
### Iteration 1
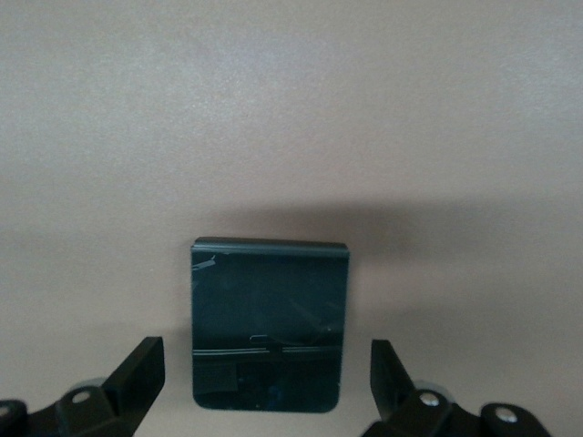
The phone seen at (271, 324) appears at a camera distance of 165 millimetres.

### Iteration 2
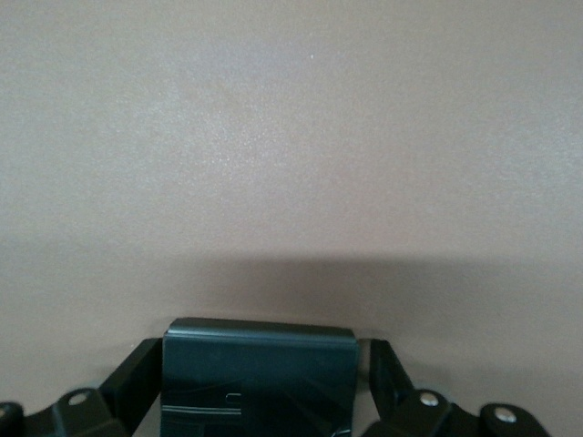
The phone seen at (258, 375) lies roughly 33 millimetres from the fingertips.
